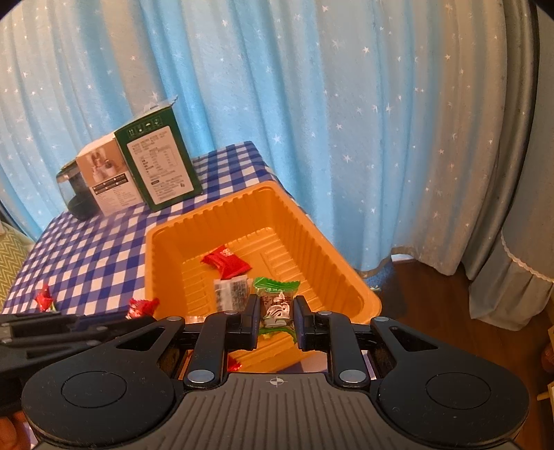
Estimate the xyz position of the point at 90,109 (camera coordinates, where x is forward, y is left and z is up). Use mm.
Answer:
(645, 642, 453)

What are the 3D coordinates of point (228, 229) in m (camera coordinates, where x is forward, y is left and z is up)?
(0.397, 0.074, 0.016)

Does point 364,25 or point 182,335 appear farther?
point 364,25

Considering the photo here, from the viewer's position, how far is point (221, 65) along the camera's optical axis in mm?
586

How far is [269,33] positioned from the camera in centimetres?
57.3

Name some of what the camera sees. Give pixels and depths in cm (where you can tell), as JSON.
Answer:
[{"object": "dark jar", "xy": [74, 193], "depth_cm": 56.6}, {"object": "green-and-clear wrapped candy", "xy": [276, 305]}]

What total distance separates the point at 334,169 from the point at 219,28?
0.577 metres

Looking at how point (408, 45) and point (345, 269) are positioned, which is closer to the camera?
point (345, 269)

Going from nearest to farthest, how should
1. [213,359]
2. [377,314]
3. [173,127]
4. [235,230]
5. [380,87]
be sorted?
[213,359], [377,314], [235,230], [173,127], [380,87]

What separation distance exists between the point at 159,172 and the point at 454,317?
1243 millimetres

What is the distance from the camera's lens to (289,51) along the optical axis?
58.8 centimetres

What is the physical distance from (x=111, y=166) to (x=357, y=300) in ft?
1.939

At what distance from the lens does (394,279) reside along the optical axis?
115.0cm

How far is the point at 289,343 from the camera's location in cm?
26.5

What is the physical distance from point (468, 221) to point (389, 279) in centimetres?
47.5

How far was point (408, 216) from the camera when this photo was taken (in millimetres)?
1023

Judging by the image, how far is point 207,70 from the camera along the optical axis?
593 millimetres

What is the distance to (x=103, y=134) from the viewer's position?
0.723 meters
